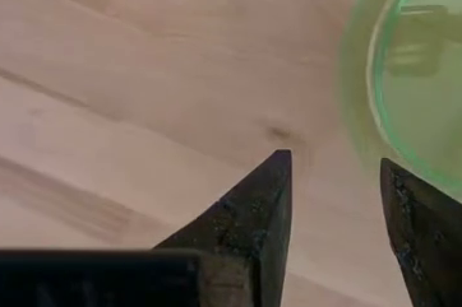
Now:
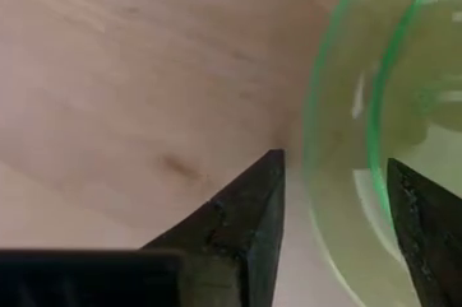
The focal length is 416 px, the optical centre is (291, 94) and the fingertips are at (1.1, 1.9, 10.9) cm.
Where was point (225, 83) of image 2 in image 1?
[297, 78]
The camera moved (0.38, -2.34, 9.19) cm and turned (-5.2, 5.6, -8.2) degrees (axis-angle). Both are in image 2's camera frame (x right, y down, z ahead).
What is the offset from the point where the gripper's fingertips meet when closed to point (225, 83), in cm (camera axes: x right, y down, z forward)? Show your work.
Same point in image 1: (297, 78)
Lens distortion: small
Without the rotation = (297, 78) rotated by (5.2, -5.6, 8.2) degrees = (261, 38)
Parallax in y = 38 − 83 = -45 px
Pixels from centre = 38 − 94 = -56 px
Depth = (focal length × move down − pixels from centre × move ahead) / parallax = (416 × (-2.34) − (-56) × 9.19) / (-45) = (-973.44 − (-514.64)) / (-45) = -458.8 / (-45) = 10.2 cm
Right of the camera = (x − centre x) × depth / focal length = (225 − 291) × 10.2 / 416 = -1.6 cm
Down from the camera = (y − centre y) × depth / focal length = (83 − 94) × 10.2 / 416 = -0.3 cm
Offset = (right, down, depth) − fingertips = (-1.6, -0.3, 10.2) − (1.1, 1.9, 10.9) = (-2.7, -2.2, -0.7) cm
Between the fingers? no
